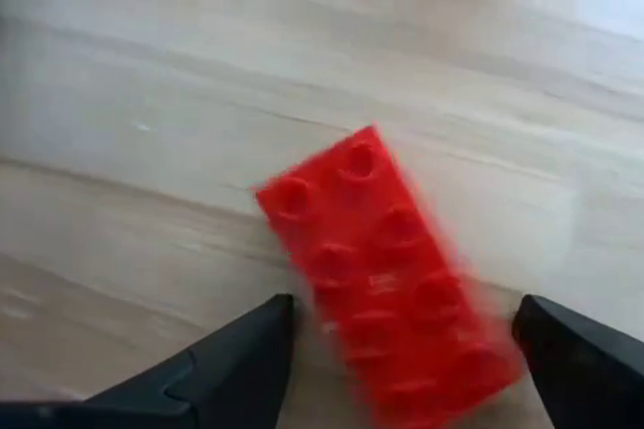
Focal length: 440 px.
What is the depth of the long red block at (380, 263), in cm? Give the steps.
Physical span ≈ 6.4 cm
Opposite edges: (319, 153), (464, 414)
Span in the image = √((464 - 319)² + (414 - 153)²) = 299 px
Depth = focal length × physical span / span in the image = 440 × 6.4 / 299 = 9.4 cm
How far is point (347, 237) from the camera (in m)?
0.093
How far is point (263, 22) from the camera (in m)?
0.119
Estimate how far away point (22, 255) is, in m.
0.112
